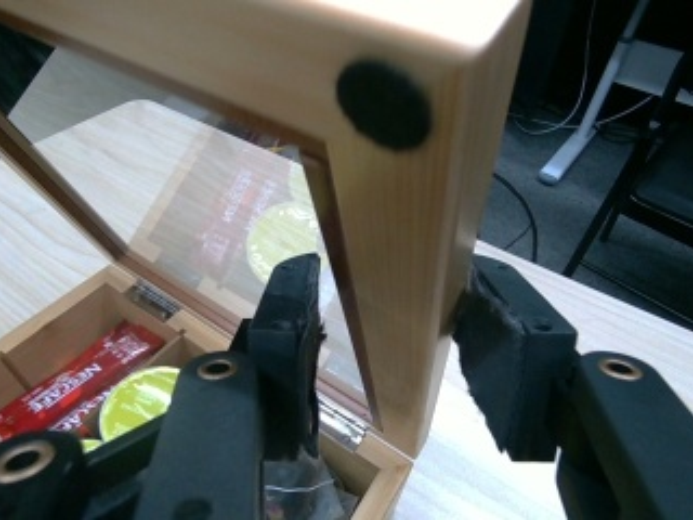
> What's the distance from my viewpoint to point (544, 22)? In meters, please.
1.485m
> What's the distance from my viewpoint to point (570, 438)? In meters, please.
0.068m
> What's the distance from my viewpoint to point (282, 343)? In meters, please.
0.069m
